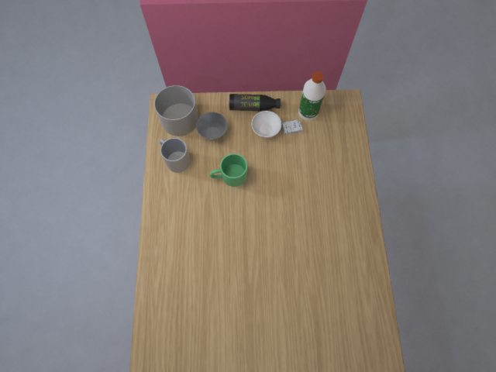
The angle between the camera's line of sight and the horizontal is 68 degrees.
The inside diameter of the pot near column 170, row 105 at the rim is 4 inches.
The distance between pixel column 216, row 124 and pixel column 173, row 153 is 6 inches.
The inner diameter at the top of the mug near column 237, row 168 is 3 inches.
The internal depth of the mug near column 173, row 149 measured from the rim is 3 inches.
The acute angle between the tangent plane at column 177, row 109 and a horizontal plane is 0 degrees.
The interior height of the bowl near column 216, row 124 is 2 inches.
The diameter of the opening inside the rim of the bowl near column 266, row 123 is 3 inches.
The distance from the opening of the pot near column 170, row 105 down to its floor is 4 inches.
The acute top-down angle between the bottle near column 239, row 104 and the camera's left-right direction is 2 degrees.
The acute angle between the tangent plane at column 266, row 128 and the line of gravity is 90 degrees.
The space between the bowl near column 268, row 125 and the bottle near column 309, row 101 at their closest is 3 inches.
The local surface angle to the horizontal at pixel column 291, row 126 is 0 degrees.
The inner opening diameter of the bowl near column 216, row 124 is 4 inches.
